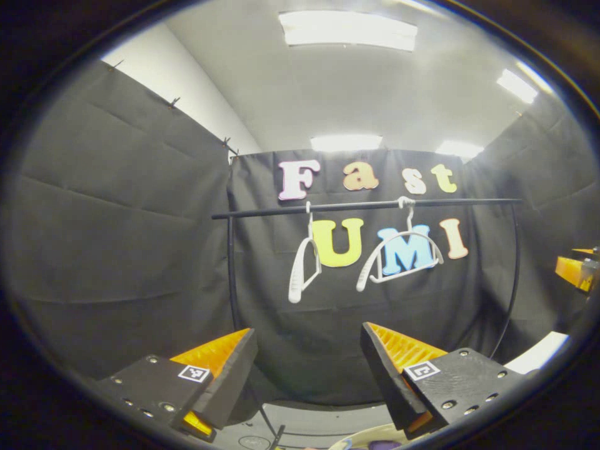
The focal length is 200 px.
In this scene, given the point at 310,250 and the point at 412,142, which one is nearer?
the point at 310,250

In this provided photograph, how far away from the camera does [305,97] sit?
217.9 cm

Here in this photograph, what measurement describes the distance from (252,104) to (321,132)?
126.8 cm

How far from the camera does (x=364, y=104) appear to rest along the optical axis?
2.180m

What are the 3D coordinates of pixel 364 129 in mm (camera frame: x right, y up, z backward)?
(1027, 1731, -2738)

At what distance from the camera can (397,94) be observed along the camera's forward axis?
1.826m

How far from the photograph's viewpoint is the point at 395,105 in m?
2.037

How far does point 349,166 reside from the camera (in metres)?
1.243

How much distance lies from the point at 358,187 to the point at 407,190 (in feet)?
1.045

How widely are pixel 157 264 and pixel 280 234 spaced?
682 millimetres

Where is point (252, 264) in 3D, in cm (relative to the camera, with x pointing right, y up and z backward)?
(-27.0, -25.0, -108.4)

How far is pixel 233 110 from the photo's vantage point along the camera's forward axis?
214.8 cm

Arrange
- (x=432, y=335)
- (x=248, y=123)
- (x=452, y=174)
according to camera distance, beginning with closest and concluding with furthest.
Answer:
(x=432, y=335), (x=452, y=174), (x=248, y=123)

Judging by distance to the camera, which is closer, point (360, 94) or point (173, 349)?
point (173, 349)

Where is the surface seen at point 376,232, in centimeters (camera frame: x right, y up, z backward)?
(42.1, -4.8, -104.0)

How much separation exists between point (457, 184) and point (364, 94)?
1896 mm

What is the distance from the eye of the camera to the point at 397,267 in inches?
37.67

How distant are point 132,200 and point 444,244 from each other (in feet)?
5.053

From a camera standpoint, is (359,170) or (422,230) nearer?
(422,230)

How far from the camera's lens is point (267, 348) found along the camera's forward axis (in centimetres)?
91.4

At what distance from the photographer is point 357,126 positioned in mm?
2698

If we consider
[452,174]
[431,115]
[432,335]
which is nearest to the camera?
[432,335]

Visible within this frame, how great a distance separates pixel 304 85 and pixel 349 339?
2925 mm
